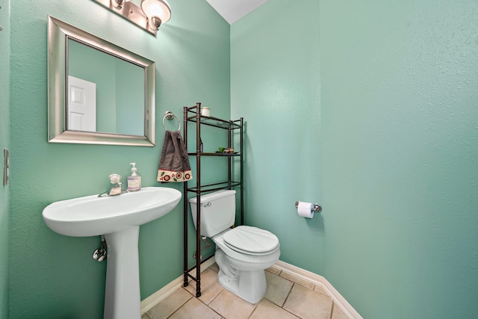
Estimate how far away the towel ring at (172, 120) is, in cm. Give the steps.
Opposite edges: (171, 111), (171, 131)
Physical span ≈ 15.1 cm
Apparent span = 131 − 111 = 20 px
Focal length ≈ 170 px
Depth = focal length × physical span / apparent span = 170 × 15.1 / 20 = 128.3 cm
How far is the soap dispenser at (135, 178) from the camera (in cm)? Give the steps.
Opposite edges: (133, 162), (133, 191)
Physical span ≈ 17.7 cm
Apparent span = 191 − 162 = 29 px
Depth = focal length × physical span / apparent span = 170 × 17.7 / 29 = 103.8 cm
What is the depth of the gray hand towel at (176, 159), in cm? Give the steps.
Opposite edges: (174, 131), (174, 182)
Physical span ≈ 37.2 cm
Apparent span = 182 − 131 = 51 px
Depth = focal length × physical span / apparent span = 170 × 37.2 / 51 = 124.0 cm
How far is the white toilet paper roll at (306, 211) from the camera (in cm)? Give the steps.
Opposite edges: (305, 202), (305, 217)
Physical span ≈ 12.4 cm
Apparent span = 217 − 202 = 15 px
Depth = focal length × physical span / apparent span = 170 × 12.4 / 15 = 140.5 cm
